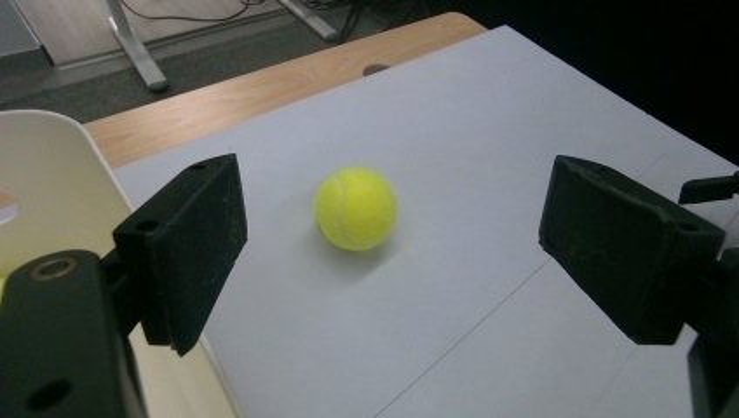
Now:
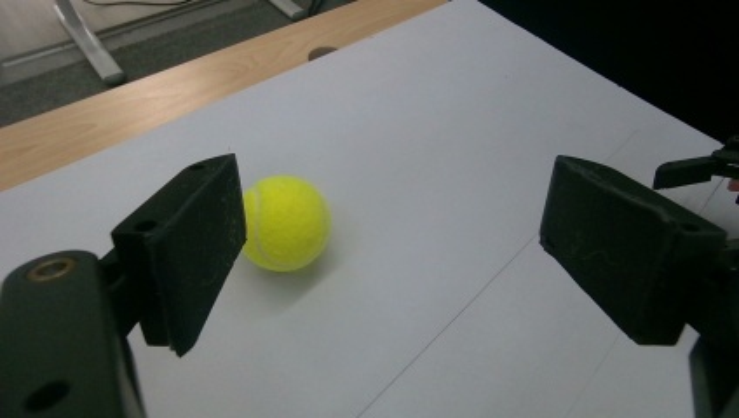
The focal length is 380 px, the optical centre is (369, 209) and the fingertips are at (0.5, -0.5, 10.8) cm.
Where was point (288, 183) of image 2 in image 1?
[366, 173]
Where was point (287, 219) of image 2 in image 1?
[366, 203]
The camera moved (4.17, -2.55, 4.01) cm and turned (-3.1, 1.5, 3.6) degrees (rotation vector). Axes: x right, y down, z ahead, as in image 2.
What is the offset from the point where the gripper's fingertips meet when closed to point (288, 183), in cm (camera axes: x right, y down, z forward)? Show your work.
In image 1: (366, 173)
Lens distortion: small
Corrected for the turn = (366, 173) rotated by (3.1, -1.5, -3.6) degrees = (353, 153)
Disparity in x = 353 - 288 = 65 px
Pixels from centre = 353 - 369 = -16 px
Depth = (focal length × move right - pixels from centre × move ahead) / disparity = (380 × 4.17 - (-16) × 4.01) / 65 = (1584.6 - (-64.16)) / 65 = 1648.76 / 65 = 25.4 cm
Right of the camera = (x - centre x) × depth / focal length = (288 - 369) × 25.4 / 380 = -5.4 cm
Down from the camera = (y - centre y) × depth / focal length = (183 - 209) × 25.4 / 380 = -1.7 cm
Offset = (right, down, depth) - fingertips = (-5.4, -1.7, 25.4) - (0.5, -0.5, 10.8) = (-5.9, -1.2, 14.6) cm
Between the fingers? no
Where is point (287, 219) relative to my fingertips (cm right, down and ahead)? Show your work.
In image 1: (366, 203)
Lens distortion: small
Corrected for the turn = (366, 203) rotated by (3.1, -1.5, -3.6) degrees = (355, 183)
Disparity in x = 355 - 287 = 68 px
Pixels from centre = 355 - 369 = -14 px
Depth = (focal length × move right - pixels from centre × move ahead) / disparity = (380 × 4.17 - (-14) × 4.01) / 68 = (1584.6 - (-56.14)) / 68 = 1640.74 / 68 = 24.1 cm
Right of the camera = (x - centre x) × depth / focal length = (287 - 369) × 24.1 / 380 = -5.2 cm
Down from the camera = (y - centre y) × depth / focal length = (219 - 209) × 24.1 / 380 = 0.6 cm
Offset = (right, down, depth) - fingertips = (-5.2, 0.6, 24.1) - (0.5, -0.5, 10.8) = (-5.7, 1.1, 13.3) cm
Between the fingers? no
